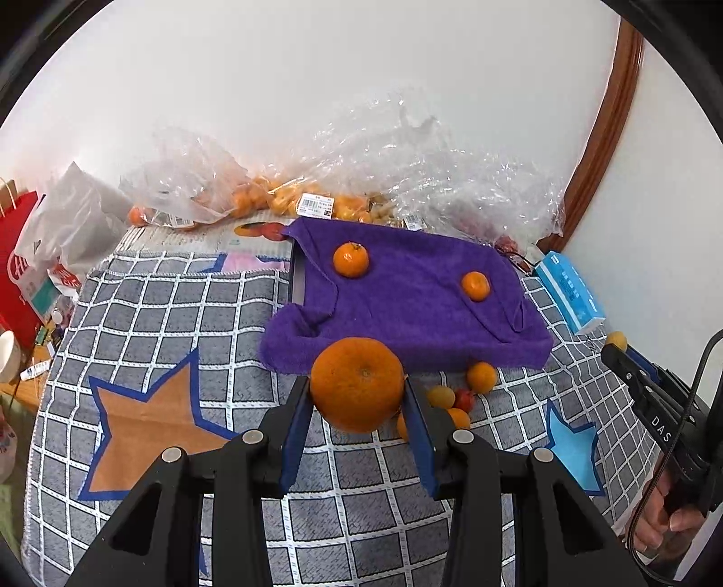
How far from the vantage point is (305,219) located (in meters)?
0.357

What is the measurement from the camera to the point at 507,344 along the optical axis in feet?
0.921

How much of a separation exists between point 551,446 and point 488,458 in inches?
10.84

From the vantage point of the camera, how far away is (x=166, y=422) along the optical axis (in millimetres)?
179

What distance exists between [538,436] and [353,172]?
0.449 meters

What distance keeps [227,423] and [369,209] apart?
377mm

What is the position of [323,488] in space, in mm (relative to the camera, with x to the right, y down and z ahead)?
(-25, 131, 179)

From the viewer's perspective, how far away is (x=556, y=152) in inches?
17.84

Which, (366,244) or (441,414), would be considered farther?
(366,244)

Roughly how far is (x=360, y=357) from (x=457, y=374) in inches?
8.35

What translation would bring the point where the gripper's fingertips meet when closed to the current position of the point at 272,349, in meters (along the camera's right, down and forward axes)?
(-0.072, -0.004, 0.101)

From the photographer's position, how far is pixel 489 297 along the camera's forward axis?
380 mm

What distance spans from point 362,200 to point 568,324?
1.373 ft

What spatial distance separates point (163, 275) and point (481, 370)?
14.91 inches

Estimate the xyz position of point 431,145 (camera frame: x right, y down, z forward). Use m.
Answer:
(0.127, -0.285, 0.398)

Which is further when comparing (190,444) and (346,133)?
(346,133)

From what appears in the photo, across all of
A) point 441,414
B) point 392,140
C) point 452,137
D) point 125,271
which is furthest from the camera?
point 452,137

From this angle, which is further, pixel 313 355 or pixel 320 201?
pixel 320 201

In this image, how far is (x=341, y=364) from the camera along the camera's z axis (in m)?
0.104

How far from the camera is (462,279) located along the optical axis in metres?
0.367

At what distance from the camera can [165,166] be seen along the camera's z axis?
0.758 ft

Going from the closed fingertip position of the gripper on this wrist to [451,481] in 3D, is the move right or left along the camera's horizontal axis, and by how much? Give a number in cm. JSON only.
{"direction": "right", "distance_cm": 2.6}

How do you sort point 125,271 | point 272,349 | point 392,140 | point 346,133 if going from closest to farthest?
point 272,349
point 125,271
point 346,133
point 392,140

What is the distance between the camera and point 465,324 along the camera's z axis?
1.095 ft

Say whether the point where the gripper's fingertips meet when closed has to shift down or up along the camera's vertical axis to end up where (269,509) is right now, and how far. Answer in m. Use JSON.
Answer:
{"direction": "down", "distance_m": 0.106}

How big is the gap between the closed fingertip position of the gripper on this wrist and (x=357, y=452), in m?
0.111

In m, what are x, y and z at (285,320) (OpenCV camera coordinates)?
(-0.062, 0.006, 0.236)
